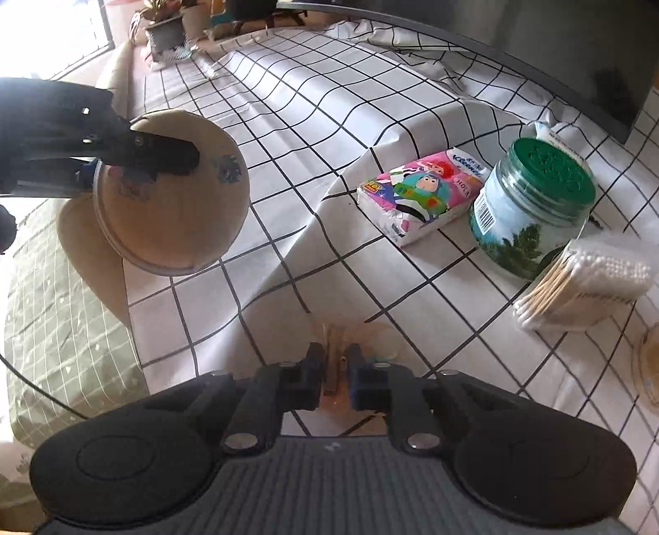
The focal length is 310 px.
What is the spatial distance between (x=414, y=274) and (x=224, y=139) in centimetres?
13.8

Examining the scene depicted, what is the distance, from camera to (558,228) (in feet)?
0.47

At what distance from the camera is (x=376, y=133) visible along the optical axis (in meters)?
0.26

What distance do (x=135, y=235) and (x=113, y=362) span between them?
0.44 m

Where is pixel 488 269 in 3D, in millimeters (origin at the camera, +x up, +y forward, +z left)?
(-1, 190, -106)

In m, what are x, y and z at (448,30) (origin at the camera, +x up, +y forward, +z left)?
(0.298, 0.286, -0.147)

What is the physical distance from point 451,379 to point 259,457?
0.185 feet

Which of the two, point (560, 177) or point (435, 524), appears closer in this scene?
point (435, 524)

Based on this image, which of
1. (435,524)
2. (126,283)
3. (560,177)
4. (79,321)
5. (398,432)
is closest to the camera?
(435,524)

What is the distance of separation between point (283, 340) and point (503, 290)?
0.14 metres

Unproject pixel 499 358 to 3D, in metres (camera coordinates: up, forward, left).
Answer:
(-0.052, 0.158, -0.099)

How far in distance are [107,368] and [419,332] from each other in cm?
51.6

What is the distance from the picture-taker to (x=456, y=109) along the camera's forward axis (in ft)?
0.83

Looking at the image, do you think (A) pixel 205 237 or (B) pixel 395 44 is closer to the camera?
(A) pixel 205 237

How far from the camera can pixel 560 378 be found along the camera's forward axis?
0.479 feet

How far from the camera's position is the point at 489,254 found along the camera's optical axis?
0.18 meters

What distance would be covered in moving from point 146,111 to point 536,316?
52.9 cm

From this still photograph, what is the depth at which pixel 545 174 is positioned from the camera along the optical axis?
0.14m

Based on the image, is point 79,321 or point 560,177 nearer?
point 560,177

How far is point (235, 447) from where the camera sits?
2.09 inches

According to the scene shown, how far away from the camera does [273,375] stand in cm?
8.8

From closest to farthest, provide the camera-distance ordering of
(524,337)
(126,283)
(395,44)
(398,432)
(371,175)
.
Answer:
(398,432), (524,337), (126,283), (371,175), (395,44)

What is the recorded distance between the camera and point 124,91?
424mm
